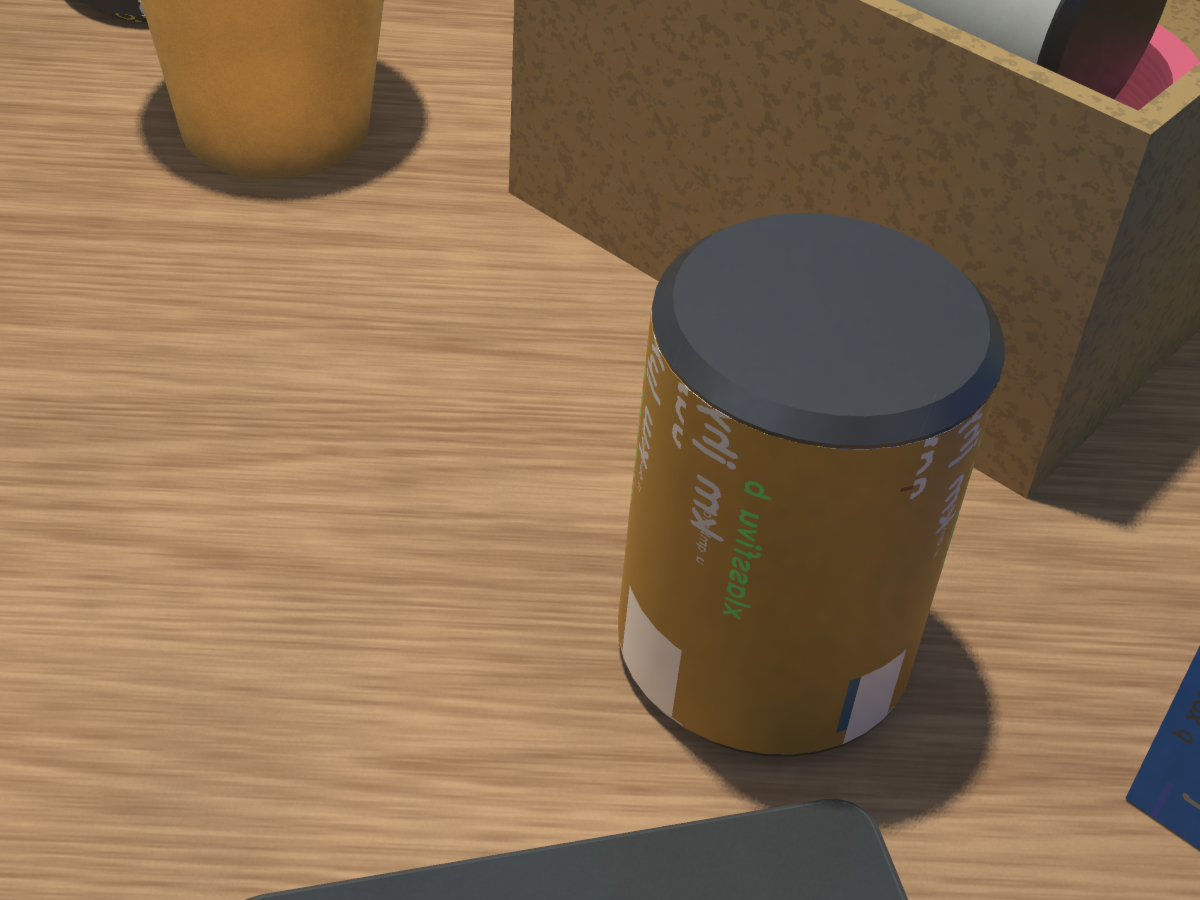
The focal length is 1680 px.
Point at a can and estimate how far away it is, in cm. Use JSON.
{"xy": [799, 476], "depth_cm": 33.2}
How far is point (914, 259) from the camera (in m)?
0.362
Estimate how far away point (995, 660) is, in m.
0.426
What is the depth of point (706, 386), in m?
0.332
